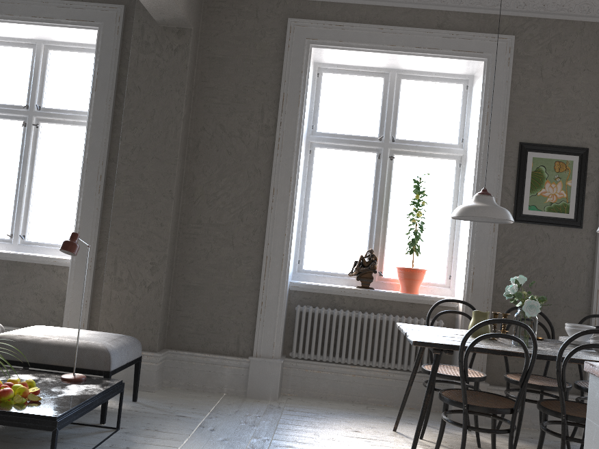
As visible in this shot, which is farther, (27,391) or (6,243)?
(6,243)

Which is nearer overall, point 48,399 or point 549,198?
point 48,399

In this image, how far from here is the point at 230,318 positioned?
15.5 ft

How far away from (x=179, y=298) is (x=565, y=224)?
302 centimetres

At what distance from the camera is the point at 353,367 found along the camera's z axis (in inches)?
189

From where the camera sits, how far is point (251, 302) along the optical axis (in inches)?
186

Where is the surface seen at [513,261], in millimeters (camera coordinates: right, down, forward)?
(1634, 282, 4593)

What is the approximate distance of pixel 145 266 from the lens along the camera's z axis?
4.58 m

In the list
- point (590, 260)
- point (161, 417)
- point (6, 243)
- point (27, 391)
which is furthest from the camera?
point (6, 243)

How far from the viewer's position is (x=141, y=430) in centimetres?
360

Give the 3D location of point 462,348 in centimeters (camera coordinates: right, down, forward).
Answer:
(83, 63, 308)

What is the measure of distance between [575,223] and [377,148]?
5.45 ft

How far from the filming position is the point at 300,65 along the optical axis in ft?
15.6

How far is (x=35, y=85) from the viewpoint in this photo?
17.4ft

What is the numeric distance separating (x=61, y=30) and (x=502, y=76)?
11.7ft

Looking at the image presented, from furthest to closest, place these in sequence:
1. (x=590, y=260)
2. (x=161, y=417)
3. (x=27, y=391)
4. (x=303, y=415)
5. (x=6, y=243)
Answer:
(x=6, y=243), (x=590, y=260), (x=303, y=415), (x=161, y=417), (x=27, y=391)

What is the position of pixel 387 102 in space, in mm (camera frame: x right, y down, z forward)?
(740, -1031, 5098)

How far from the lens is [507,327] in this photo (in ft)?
14.2

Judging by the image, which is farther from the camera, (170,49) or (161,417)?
(170,49)

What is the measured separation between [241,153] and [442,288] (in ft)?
6.48

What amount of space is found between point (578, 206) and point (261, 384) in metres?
2.76

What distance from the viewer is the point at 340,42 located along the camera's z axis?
4.74m

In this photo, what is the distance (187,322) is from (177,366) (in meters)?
0.34
